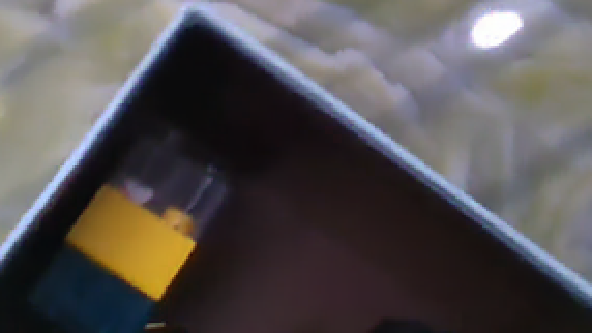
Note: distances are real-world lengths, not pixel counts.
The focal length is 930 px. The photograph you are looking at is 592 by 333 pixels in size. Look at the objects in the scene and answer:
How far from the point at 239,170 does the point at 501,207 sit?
89 mm

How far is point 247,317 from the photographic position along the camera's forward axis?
0.991 feet

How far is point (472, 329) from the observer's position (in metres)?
0.311

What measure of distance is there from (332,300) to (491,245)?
0.056m

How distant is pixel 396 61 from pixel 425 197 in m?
0.046

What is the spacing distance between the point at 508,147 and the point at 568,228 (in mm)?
34

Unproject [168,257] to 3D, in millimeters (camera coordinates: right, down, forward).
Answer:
(-36, 25, 267)

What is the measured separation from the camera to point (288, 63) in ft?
0.999

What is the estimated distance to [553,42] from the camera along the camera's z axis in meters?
0.316

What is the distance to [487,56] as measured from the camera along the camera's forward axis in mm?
313

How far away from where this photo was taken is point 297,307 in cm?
30.4

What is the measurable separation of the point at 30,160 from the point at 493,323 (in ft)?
0.519

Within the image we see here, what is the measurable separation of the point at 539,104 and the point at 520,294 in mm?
63

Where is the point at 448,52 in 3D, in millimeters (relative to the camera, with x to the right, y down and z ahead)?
(51, -38, 312)

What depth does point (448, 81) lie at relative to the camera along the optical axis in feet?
1.023

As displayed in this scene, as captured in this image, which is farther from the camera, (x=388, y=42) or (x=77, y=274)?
(x=388, y=42)

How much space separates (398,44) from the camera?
12.19 inches

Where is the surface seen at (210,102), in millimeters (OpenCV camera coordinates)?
(-28, -21, 300)

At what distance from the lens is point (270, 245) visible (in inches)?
11.92

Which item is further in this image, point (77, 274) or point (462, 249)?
point (462, 249)

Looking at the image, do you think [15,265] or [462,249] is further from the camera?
[462,249]
